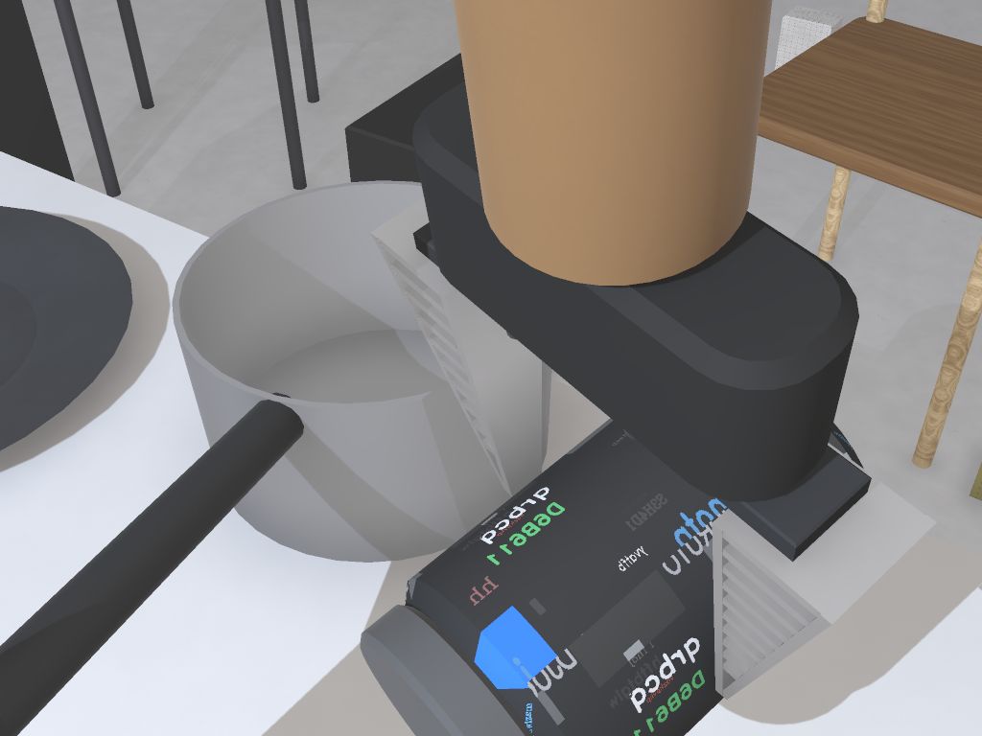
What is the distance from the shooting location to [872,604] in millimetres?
483

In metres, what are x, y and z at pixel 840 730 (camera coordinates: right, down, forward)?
(0.135, 0.140, 0.438)

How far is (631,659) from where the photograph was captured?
10.62 inches

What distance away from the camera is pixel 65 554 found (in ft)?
1.68

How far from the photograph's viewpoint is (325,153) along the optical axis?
2437 millimetres

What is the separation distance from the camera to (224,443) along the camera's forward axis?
420 mm

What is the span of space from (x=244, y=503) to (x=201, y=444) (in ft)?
0.21

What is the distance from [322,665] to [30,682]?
0.523ft

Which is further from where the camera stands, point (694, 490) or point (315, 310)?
point (315, 310)

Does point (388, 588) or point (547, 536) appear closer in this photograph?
point (547, 536)

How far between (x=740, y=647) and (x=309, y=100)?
2.51 metres

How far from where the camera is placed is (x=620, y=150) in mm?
156

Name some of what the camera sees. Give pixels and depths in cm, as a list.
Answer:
- pot [341,465]: 46.4 cm

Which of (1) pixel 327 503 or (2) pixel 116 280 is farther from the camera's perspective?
(2) pixel 116 280

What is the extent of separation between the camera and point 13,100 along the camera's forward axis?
203.2 cm

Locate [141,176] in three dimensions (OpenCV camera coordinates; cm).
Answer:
(-73.1, -40.0, 237.7)

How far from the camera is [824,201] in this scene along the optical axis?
88.85 inches

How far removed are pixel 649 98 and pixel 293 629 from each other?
0.38 m
